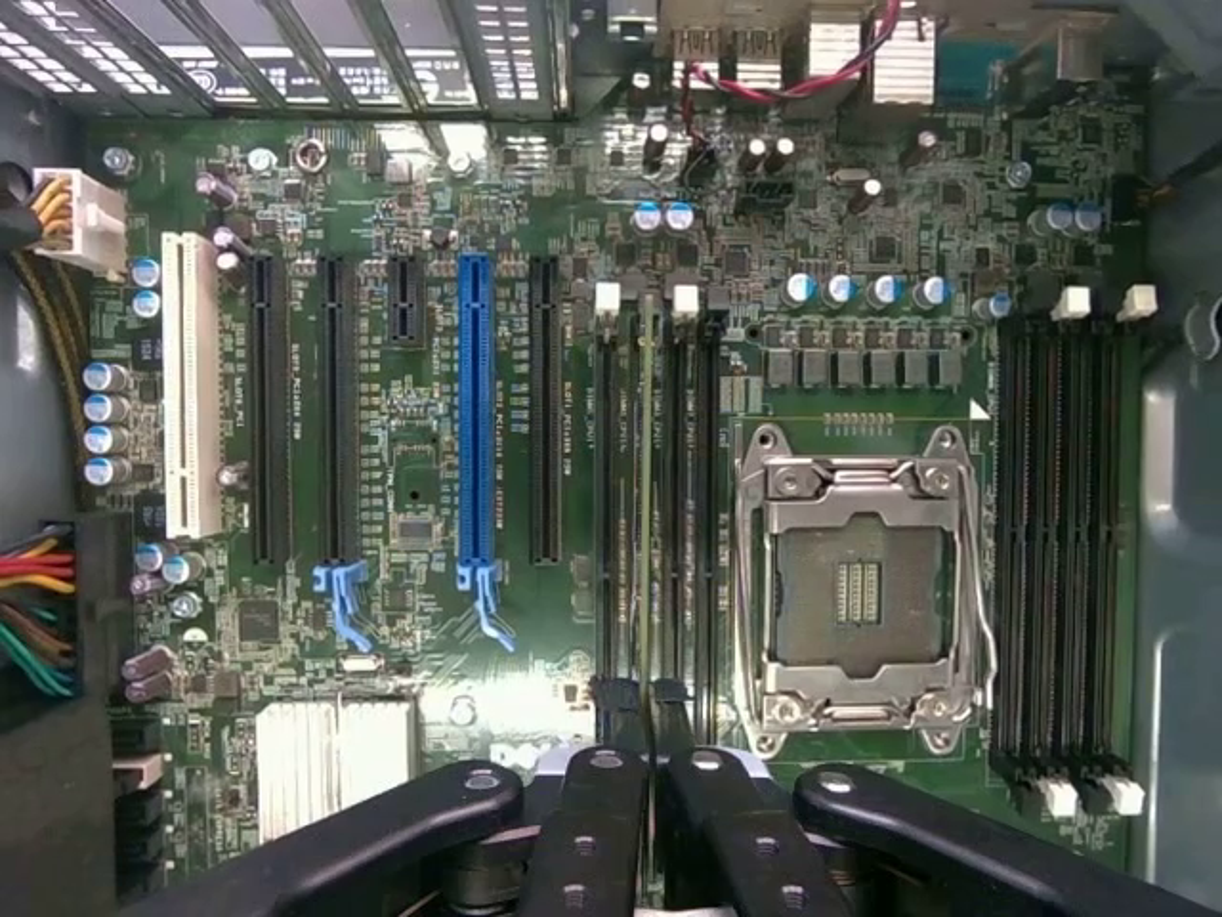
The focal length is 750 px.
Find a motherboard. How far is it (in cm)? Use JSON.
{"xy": [503, 430], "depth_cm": 22.9}
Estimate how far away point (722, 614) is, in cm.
23.2
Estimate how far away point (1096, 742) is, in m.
0.234
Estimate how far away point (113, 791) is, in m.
0.213
